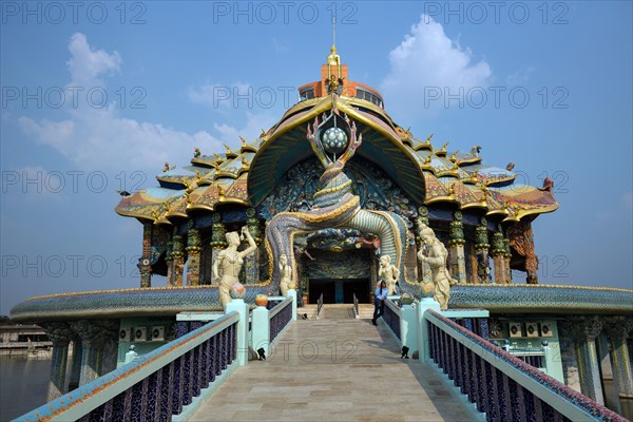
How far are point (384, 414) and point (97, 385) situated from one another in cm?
289

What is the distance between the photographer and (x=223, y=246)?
22500 mm

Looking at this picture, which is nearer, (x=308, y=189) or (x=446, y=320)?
(x=446, y=320)

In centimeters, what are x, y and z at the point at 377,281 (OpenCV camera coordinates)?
(254, 294, 2072)

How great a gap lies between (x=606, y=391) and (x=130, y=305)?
15843 mm

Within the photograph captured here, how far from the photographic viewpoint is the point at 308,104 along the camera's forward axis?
23188 millimetres

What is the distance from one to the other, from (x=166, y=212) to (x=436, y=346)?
19.5 meters

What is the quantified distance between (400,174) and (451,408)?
1679 centimetres

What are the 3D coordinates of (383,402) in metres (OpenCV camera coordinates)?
(0.74, 2.10, 5.43)

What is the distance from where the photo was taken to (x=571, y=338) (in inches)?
624

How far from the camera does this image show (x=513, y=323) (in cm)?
1557

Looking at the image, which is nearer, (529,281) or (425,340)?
(425,340)

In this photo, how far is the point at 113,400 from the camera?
355 cm

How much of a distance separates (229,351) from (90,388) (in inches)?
160

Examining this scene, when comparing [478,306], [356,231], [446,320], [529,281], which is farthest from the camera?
[529,281]

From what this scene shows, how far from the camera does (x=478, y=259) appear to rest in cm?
2331

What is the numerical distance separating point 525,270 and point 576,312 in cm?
1187

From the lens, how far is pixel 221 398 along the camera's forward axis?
18.9 feet

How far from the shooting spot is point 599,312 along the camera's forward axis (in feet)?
50.4

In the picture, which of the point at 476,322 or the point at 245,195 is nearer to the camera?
the point at 476,322

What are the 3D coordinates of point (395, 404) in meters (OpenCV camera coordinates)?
(0.85, 2.10, 5.37)

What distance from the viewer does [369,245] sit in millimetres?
20797

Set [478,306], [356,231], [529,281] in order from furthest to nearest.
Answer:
1. [529,281]
2. [356,231]
3. [478,306]
